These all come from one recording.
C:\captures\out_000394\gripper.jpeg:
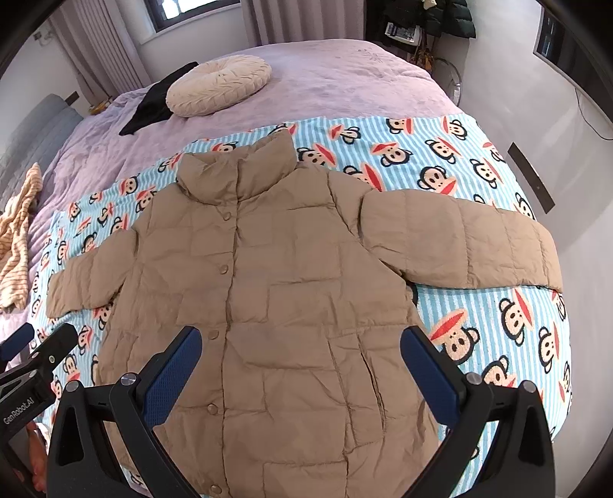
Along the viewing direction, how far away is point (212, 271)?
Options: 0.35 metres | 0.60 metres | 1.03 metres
0.35 metres
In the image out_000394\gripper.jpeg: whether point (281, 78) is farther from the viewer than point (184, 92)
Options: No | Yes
Yes
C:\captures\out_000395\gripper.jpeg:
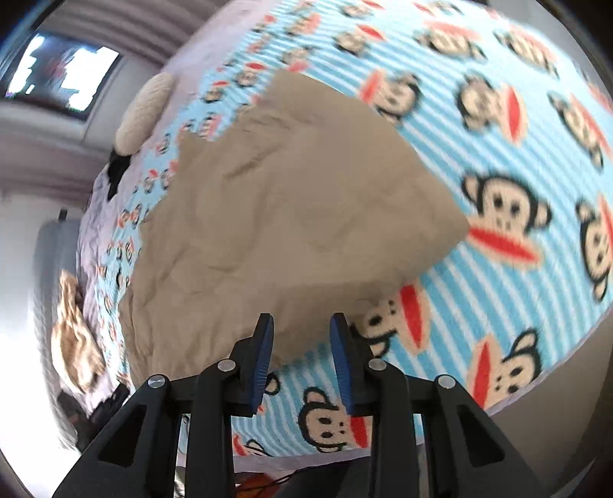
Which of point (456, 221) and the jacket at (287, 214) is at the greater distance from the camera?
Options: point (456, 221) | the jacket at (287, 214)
the jacket at (287, 214)
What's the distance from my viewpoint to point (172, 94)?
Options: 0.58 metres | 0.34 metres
0.58 metres
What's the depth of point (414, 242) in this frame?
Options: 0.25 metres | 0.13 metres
0.13 metres
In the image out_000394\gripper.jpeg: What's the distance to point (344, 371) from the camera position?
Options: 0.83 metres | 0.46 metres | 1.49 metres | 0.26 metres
0.26 metres
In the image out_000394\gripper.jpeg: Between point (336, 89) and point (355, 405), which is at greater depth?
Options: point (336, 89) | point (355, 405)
point (336, 89)
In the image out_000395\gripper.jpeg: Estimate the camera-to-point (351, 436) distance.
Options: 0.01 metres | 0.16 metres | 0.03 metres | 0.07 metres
0.16 metres
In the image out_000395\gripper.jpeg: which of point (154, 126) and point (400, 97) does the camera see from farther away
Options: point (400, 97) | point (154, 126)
point (154, 126)
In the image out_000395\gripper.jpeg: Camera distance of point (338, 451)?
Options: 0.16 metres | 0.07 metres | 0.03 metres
0.16 metres
